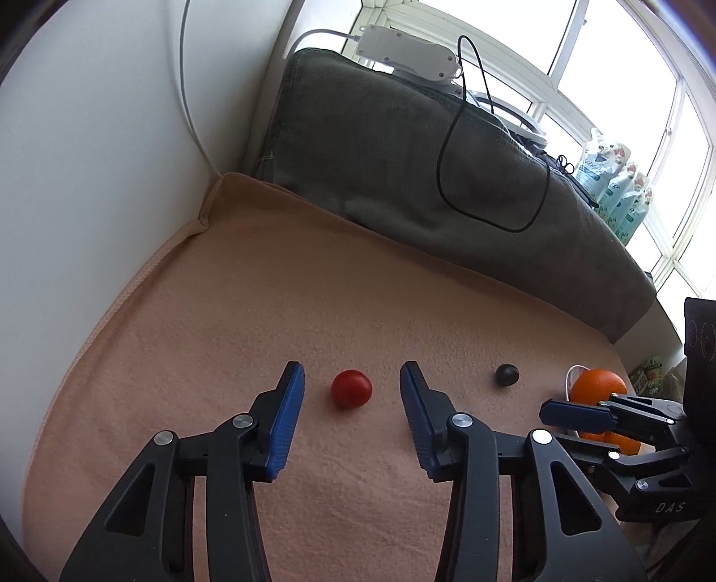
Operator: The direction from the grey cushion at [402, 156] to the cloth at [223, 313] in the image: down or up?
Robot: Down
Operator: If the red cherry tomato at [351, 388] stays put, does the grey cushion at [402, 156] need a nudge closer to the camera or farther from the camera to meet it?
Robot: Closer
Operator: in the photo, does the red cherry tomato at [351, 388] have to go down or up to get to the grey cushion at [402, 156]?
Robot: Up
